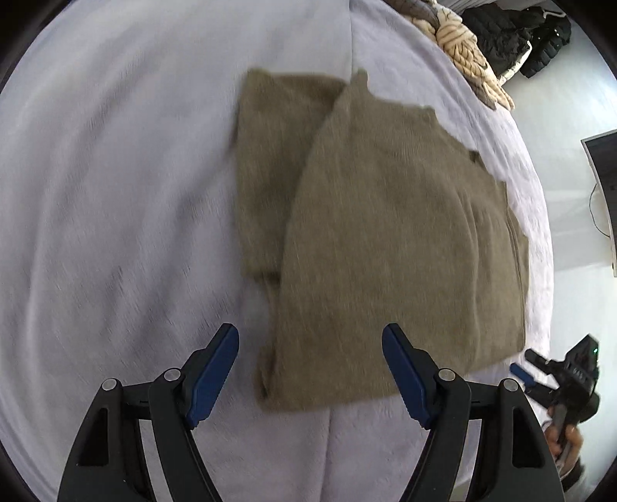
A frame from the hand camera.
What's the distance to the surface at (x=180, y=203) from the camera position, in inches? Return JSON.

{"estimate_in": 4.5}

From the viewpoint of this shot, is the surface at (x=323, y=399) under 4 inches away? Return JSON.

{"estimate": false}

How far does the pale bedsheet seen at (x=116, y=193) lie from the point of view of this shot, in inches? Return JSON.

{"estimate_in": 3.8}

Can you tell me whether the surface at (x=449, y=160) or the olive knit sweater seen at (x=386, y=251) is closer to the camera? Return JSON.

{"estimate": "olive knit sweater seen at (x=386, y=251)"}

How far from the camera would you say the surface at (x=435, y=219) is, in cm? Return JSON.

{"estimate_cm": 18.9}

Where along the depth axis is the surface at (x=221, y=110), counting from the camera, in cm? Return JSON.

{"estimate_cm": 12.6}

